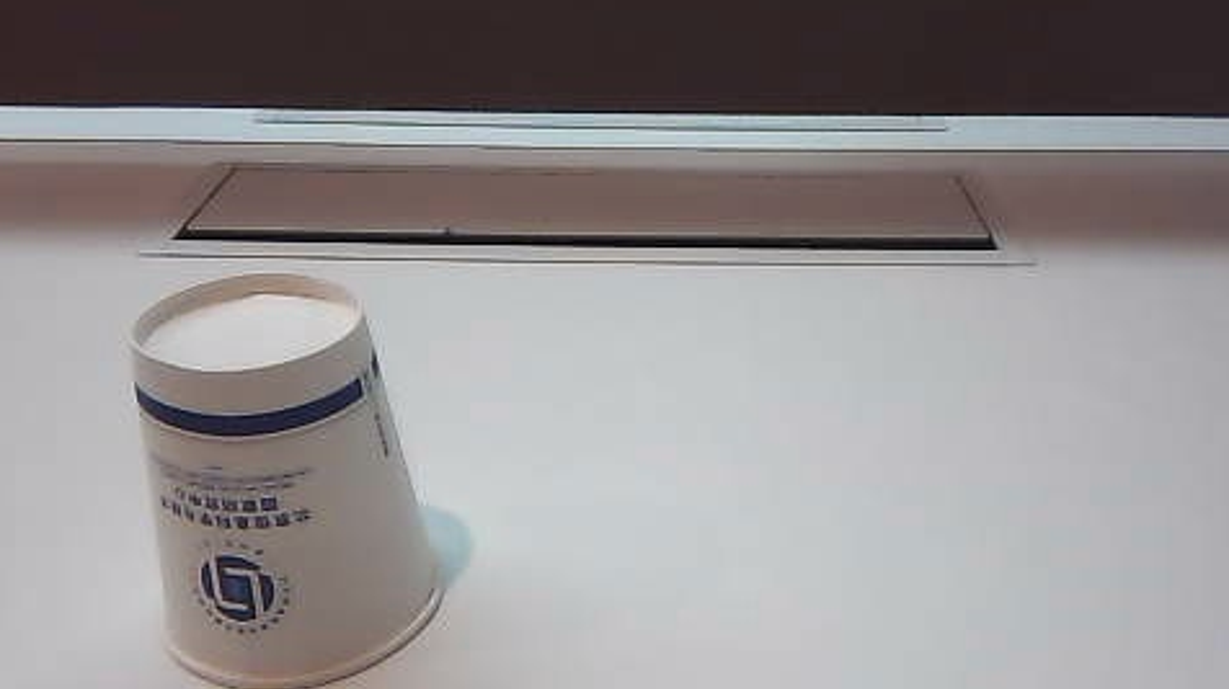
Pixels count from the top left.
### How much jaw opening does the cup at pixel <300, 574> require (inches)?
My estimate is 2.4 in.

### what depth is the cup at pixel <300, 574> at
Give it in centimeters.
Estimated at 28.9 cm.

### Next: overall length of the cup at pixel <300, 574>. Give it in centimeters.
Around 10.7 cm, longest side.

